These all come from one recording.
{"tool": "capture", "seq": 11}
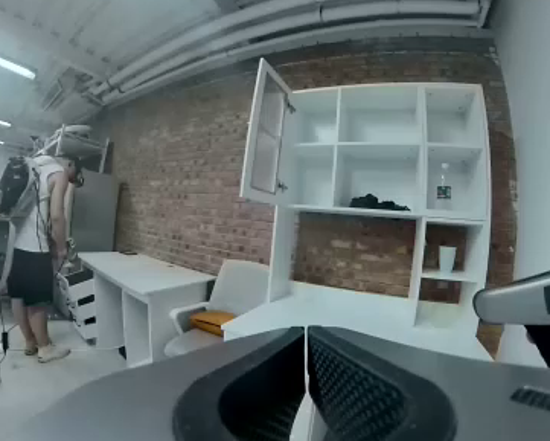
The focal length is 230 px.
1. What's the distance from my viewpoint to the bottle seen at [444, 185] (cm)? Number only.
89.1
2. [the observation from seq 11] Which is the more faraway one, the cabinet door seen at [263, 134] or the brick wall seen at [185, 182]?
brick wall
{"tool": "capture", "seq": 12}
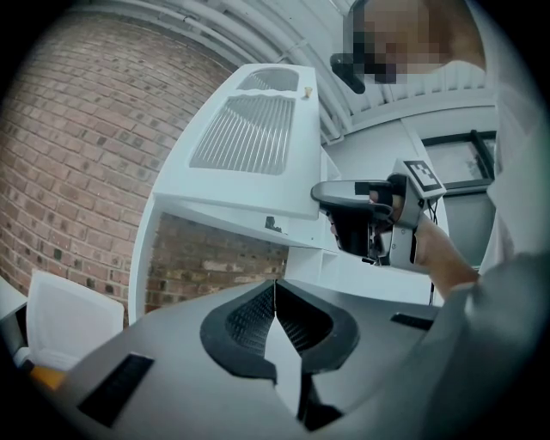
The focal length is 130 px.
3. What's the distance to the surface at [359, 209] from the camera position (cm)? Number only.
15.6
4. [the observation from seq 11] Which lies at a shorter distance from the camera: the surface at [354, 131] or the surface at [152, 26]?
surface at [354, 131]
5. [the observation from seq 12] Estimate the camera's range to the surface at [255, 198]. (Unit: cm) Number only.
17.6
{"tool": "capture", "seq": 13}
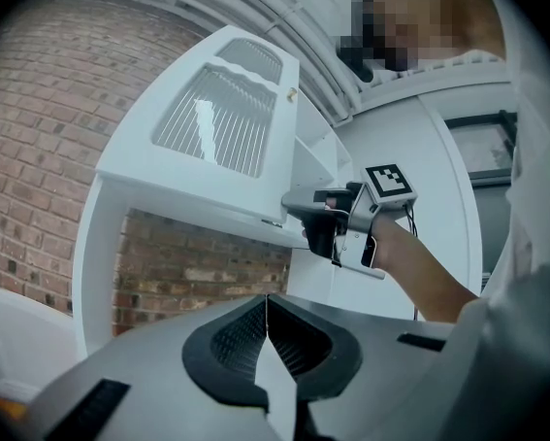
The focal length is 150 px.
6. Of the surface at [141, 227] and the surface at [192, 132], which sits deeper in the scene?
surface at [141, 227]
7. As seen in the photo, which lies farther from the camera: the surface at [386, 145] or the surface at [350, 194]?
surface at [386, 145]
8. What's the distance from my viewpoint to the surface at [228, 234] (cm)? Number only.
58.4
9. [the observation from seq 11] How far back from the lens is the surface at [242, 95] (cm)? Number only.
173.6
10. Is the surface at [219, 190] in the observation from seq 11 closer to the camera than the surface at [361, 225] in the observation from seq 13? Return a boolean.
false
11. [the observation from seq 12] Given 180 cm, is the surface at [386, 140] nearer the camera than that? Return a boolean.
true
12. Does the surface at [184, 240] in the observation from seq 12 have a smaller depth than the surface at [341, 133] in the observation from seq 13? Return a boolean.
true
